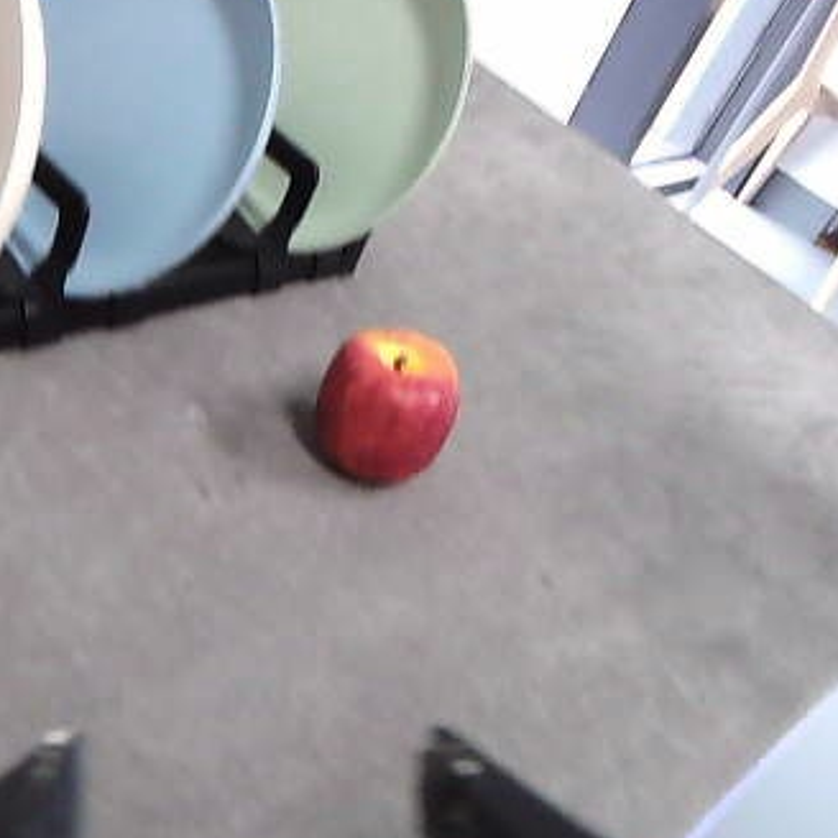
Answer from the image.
Q1. What forward advance puts the fingertips level with the apple? Answer in cm. Use a full sentence.
A1. The forward offset of the apple from the gripper's fingertips along the approach axis is 44.0 cm.

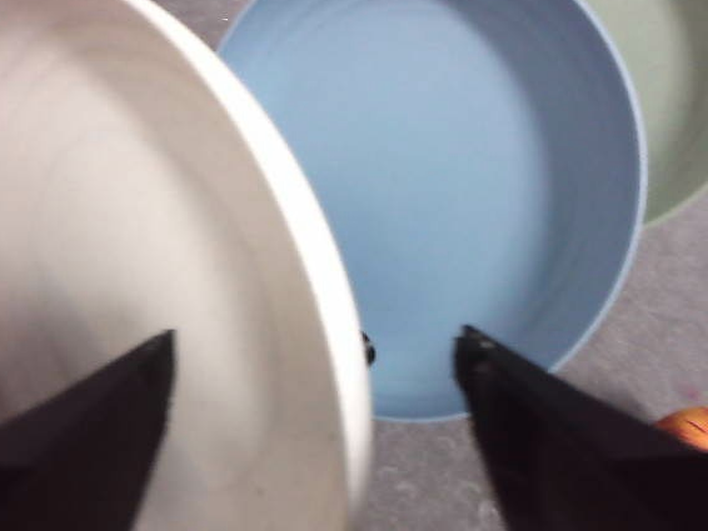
Q2. What forward advance puts the fingertips level with the blue plate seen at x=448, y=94? Answer in cm. Use a full sentence.
A2. The forward offset of the blue plate from the gripper's fingertips along the approach axis is 12.7 cm.

